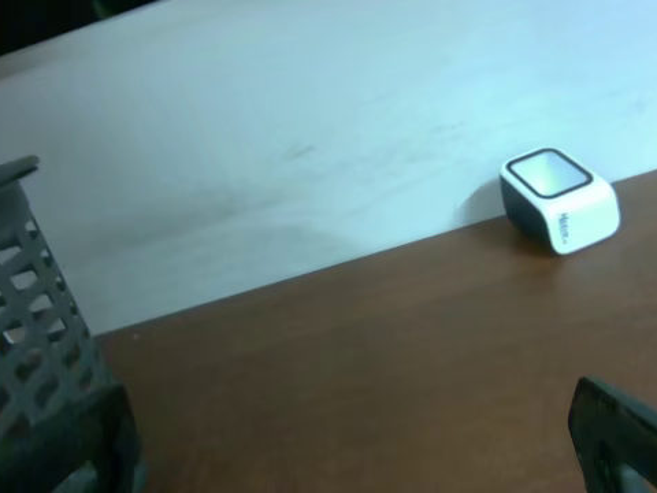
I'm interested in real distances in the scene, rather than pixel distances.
> Measure the point at (463, 204) to the point at (290, 211), straight line.
9.5 in
> Measure the point at (497, 471) to the point at (125, 226), straight line.
21.4 in
> Measure the point at (182, 217) to the point at (337, 74), straight line.
11.0 in
> Find the depth of the point at (182, 217).
24.4 in
